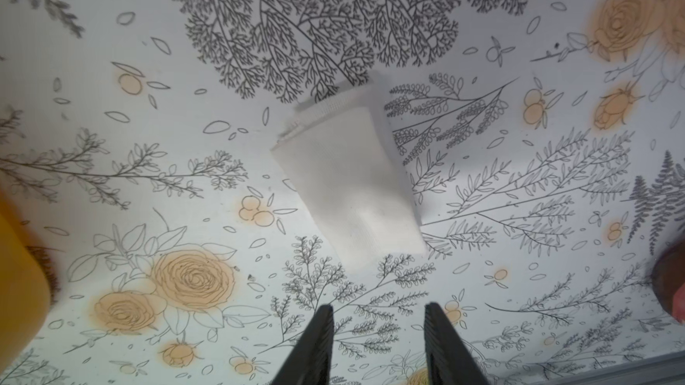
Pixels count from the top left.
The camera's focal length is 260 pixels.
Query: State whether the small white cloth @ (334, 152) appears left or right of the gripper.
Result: left
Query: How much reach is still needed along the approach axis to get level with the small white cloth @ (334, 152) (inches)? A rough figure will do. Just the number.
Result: 2
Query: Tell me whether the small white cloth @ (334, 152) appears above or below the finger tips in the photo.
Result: above
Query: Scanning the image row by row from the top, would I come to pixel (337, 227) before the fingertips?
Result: yes
